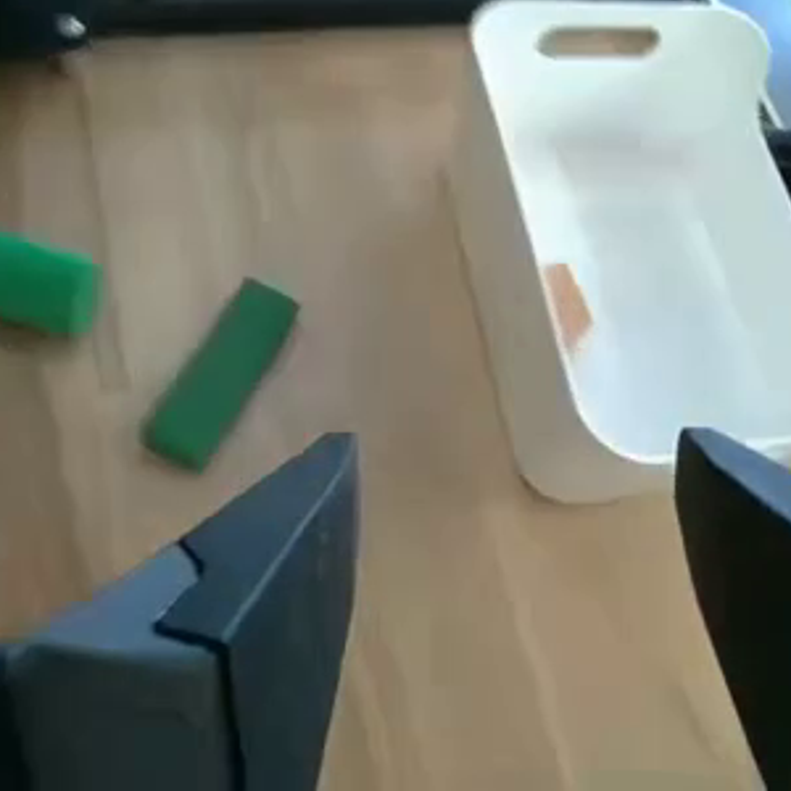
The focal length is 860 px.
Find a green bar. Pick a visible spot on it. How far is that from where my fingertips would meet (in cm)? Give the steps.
Where the fingertips would meet: pixel (529, 462), depth ≈ 10.9 cm
Green bar: pixel (222, 373), depth ≈ 32.1 cm
Ahead = object depth − fingertip depth = 32.1 − 10.9 = 21.2 cm
Right of the fingertips ≈ -9.4 cm
Down from the fingertips ≈ 0.3 cm
Total distance = √(ahead² + right² + down²) = √(21.2² + (-9.4)² + 0.3²) = 23.2 cm
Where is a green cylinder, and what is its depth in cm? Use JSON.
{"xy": [3, 275], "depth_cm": 30.6}
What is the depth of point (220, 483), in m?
0.315
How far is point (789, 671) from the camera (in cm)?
7.8
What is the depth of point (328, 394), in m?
0.341
